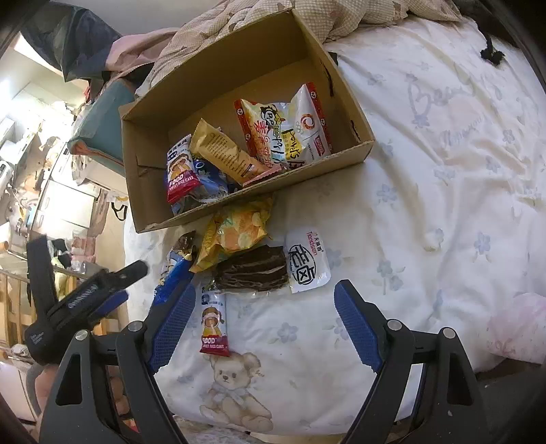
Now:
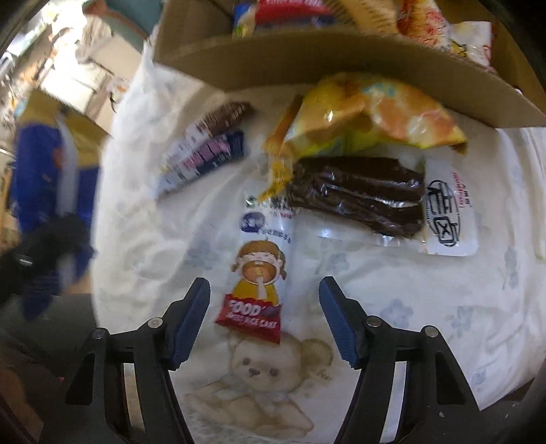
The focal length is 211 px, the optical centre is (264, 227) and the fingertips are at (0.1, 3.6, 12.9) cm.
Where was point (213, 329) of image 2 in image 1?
[202, 357]
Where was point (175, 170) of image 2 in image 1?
[167, 280]
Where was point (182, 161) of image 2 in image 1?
[169, 274]
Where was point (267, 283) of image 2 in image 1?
[214, 326]
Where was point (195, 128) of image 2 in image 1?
[172, 252]
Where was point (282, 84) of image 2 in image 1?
[206, 216]
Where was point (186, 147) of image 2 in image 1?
[169, 266]
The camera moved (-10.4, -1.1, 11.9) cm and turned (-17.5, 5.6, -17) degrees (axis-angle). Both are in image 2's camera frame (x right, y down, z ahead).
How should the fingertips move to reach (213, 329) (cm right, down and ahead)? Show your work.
Match in image 1: (202, 357)
Lens distortion: too large to triangulate
Depth ~ 13.7 cm
Right of the camera ~ -3.7 cm
Down from the camera ~ 7.4 cm
Offset = (right, down, depth) - fingertips = (-3.7, 7.4, 13.7) - (0.1, 3.6, 12.9) = (-3.8, 3.8, 0.8) cm
Between the fingers? no
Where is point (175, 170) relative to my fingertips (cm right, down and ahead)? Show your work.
Match in image 1: (167, 280)
Lens distortion: too large to triangulate
Depth ~ 15.1 cm
Right of the camera ~ -7.0 cm
Down from the camera ~ -4.4 cm
Offset = (right, down, depth) - fingertips = (-7.0, -4.4, 15.1) - (0.1, 3.6, 12.9) = (-7.1, -8.0, 2.2) cm
Between the fingers? no
